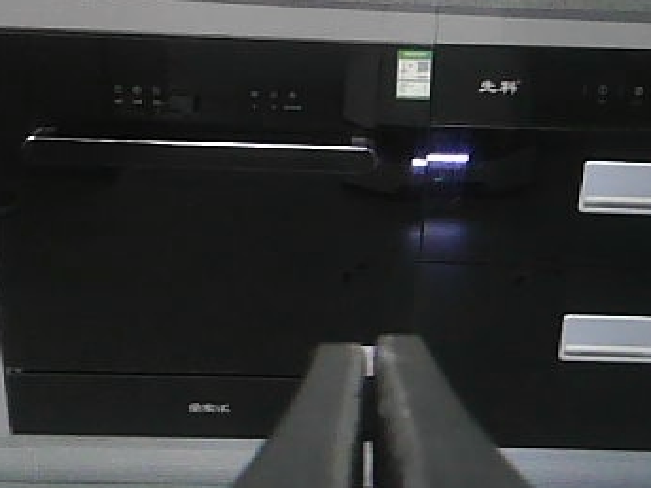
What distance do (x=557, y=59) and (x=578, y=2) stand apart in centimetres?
7.7

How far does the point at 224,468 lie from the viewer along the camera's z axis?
147.0 cm

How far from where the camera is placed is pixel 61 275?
4.300 feet

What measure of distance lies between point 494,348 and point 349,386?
50.62 inches

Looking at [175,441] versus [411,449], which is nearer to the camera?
[411,449]

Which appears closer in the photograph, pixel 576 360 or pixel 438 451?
pixel 438 451

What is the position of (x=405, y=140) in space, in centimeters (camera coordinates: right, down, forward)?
(10.6, -13.5, 121.6)

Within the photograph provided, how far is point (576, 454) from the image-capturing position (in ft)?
4.749

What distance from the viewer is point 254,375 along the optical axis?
1.384 m

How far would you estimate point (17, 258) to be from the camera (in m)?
1.299

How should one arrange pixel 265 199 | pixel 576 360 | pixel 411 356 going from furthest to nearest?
pixel 576 360, pixel 265 199, pixel 411 356

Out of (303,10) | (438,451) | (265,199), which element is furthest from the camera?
(265,199)

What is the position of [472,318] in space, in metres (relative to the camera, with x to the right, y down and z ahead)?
(0.209, 0.106, 1.337)

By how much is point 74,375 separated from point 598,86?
839 millimetres

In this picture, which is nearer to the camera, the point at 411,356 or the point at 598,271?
the point at 411,356

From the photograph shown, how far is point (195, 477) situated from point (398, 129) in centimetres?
64.3

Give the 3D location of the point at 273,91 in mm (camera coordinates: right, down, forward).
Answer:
(-67, -195, 1190)

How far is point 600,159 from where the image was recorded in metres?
1.222

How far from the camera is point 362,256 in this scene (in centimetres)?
129.3

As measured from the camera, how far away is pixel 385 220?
1.268 metres

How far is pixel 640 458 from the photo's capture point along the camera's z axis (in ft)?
4.746

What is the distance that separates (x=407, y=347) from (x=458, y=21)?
1.079 m

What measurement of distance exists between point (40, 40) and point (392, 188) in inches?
19.08
